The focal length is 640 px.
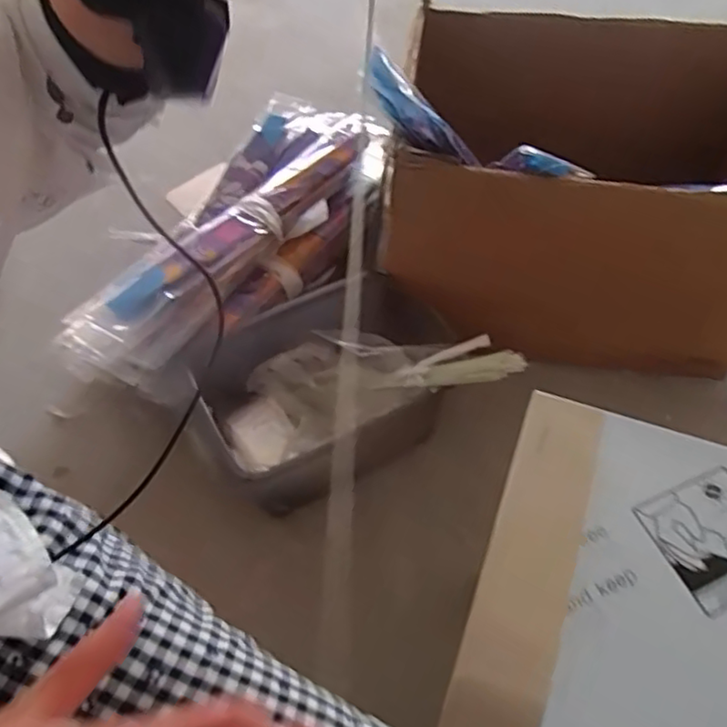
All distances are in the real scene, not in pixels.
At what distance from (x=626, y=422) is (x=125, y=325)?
67.4cm

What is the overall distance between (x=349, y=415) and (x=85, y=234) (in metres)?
0.720

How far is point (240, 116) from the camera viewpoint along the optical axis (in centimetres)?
191.3

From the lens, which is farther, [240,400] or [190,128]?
[190,128]

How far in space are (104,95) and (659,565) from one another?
491mm

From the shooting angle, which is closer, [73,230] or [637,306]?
[637,306]

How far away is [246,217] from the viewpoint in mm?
1056

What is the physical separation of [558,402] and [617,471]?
77 millimetres

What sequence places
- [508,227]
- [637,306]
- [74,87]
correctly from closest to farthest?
[74,87] → [508,227] → [637,306]

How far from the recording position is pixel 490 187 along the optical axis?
2.810ft

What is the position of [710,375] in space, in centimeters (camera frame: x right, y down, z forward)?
(59.7, 2.1, 110.4)

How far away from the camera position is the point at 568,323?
3.496 feet

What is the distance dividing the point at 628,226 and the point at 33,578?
824 millimetres

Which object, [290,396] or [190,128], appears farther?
[190,128]

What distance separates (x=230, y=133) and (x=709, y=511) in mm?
1751

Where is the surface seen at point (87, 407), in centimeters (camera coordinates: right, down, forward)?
(-48.3, 7.7, 111.9)

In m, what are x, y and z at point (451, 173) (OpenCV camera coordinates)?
(0.119, -0.256, 0.864)

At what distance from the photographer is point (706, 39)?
3.390 ft

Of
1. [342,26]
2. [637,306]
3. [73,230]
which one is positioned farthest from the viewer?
[342,26]

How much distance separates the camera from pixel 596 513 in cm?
50.6

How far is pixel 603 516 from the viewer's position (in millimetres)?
505

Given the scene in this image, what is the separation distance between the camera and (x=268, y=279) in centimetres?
107.6

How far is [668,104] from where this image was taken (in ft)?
3.393
